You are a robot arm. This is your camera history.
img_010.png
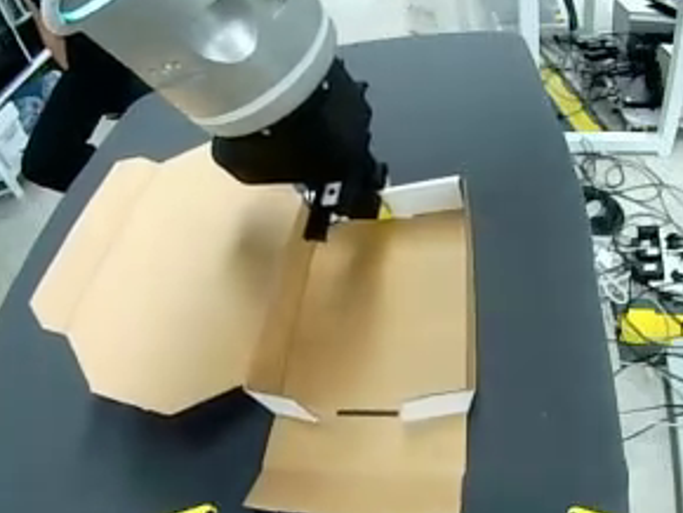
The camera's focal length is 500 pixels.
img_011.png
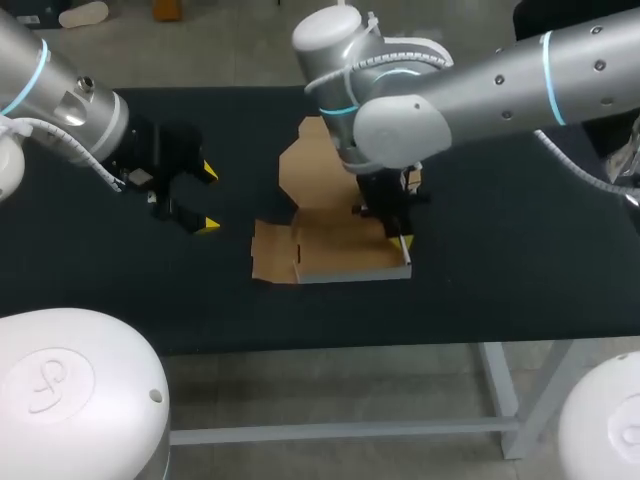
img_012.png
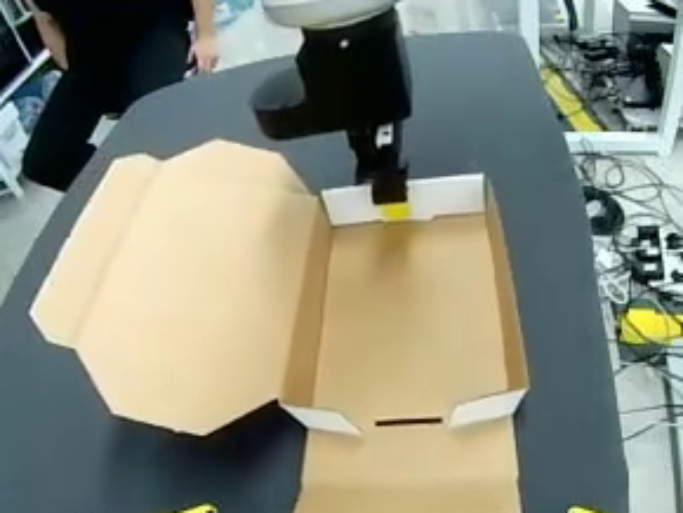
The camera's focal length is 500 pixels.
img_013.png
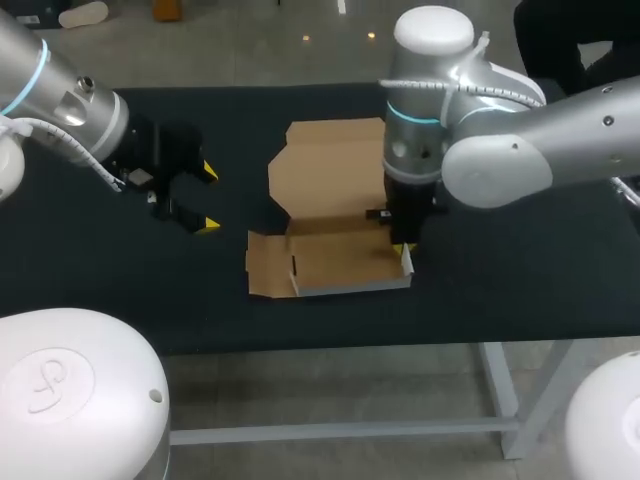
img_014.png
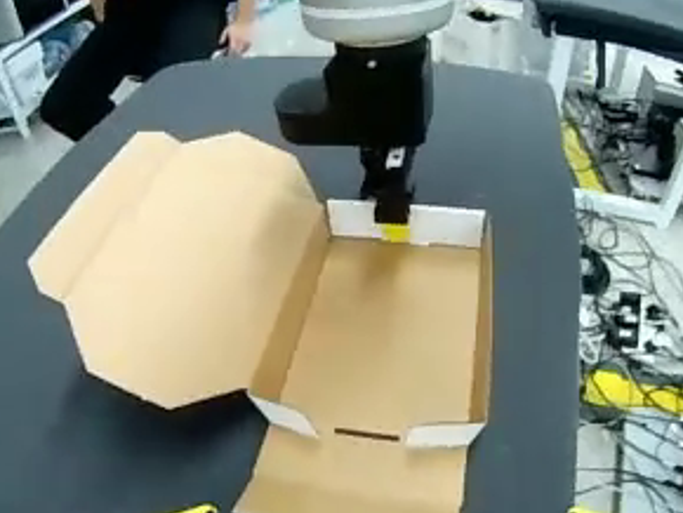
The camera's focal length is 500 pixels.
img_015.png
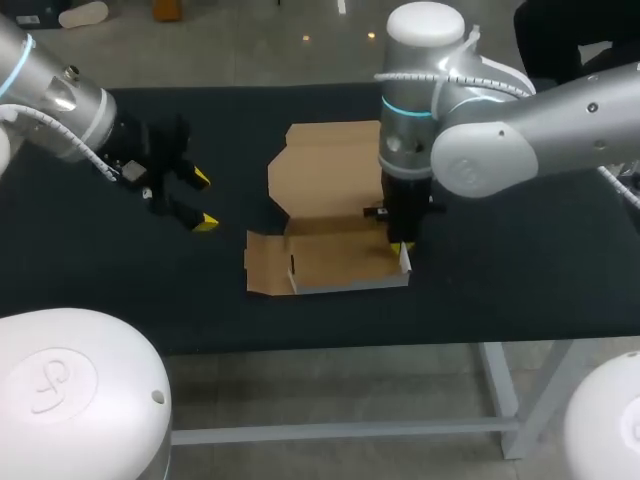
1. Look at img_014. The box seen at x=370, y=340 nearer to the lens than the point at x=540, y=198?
Yes.
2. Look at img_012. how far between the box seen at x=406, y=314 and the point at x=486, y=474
About 0.137 m apart.
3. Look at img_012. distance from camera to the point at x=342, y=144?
Estimated at 0.546 m.
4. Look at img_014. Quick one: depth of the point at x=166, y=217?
It's 0.363 m away.
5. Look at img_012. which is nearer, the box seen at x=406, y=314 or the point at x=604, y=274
The box seen at x=406, y=314, I think.
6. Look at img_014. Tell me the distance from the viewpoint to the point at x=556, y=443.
0.299 m.
